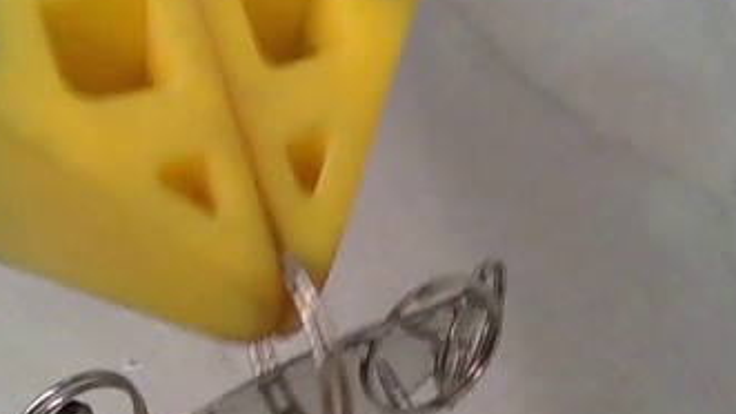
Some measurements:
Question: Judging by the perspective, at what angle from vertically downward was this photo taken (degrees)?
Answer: 26 deg

